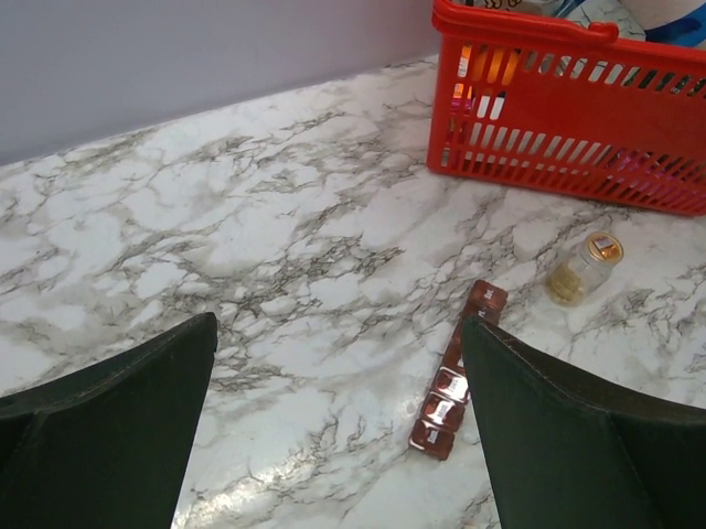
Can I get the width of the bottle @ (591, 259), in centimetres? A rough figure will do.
Approx. 5 centimetres.
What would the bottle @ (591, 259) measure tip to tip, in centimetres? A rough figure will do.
Approx. 10 centimetres.
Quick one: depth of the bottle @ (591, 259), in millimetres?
Approx. 438 millimetres.
